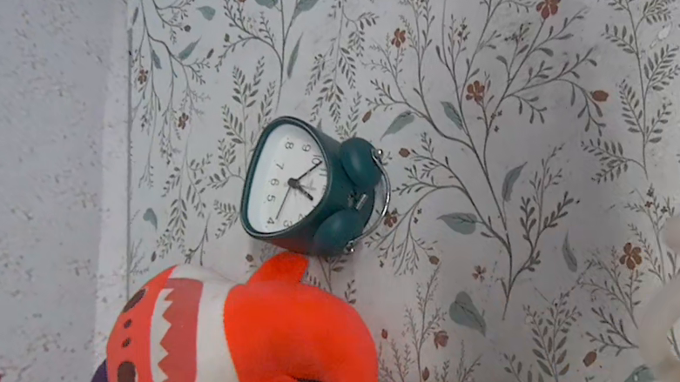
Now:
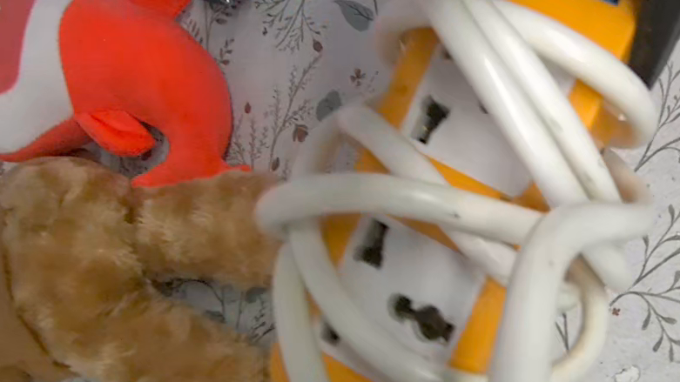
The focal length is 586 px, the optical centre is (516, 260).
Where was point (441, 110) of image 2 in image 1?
moved
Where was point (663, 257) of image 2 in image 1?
out of view
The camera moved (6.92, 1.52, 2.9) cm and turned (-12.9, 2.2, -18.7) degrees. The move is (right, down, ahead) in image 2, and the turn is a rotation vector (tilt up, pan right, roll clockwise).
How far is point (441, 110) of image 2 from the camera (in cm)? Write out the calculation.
Same point in image 1: it moved, so can't triangulate
Depth ≈ 12.4 cm
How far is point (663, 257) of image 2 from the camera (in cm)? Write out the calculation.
Same point in image 1: out of view, so can't triangulate
Depth ≈ 28.5 cm
